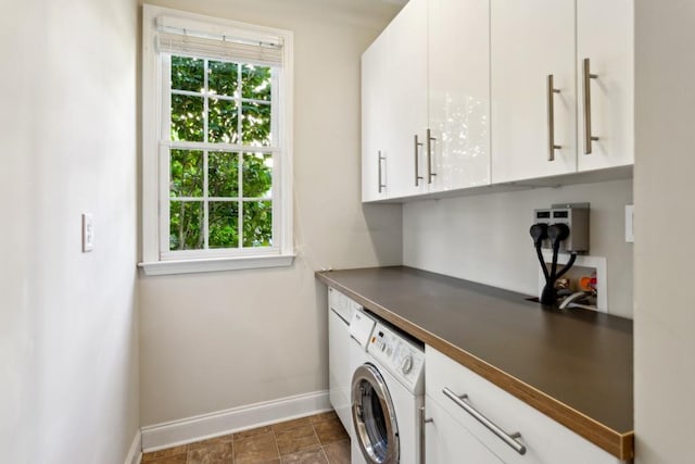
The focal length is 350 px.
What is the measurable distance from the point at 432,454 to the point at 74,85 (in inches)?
62.0

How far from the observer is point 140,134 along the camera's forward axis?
191cm

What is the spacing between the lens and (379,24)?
2439 mm

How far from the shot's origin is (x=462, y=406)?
3.00 ft

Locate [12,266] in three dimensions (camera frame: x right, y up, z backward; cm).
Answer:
(-71, -7, -74)

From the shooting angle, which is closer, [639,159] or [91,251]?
[639,159]

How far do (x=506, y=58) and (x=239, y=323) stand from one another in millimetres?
1904

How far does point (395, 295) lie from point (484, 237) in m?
0.59

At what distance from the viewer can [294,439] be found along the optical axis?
2.01 metres

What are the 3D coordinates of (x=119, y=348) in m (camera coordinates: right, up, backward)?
(-1.03, -0.53, -1.58)

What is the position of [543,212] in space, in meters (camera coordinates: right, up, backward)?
(0.80, 0.08, -1.42)

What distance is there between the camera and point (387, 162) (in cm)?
206

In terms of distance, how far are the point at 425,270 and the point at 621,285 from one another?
117 centimetres

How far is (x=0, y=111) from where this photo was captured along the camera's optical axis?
2.28 ft

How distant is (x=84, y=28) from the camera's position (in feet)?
3.74

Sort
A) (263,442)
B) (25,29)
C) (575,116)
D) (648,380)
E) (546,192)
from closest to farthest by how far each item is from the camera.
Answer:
(648,380) < (25,29) < (575,116) < (546,192) < (263,442)

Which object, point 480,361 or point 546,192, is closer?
point 480,361

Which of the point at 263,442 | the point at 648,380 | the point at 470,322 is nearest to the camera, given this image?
the point at 648,380

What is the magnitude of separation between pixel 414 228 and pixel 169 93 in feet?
5.63

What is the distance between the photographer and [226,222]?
2178 millimetres

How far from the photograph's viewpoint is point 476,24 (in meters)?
1.33

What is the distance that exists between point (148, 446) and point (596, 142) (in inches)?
97.7

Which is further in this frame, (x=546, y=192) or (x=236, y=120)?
(x=236, y=120)
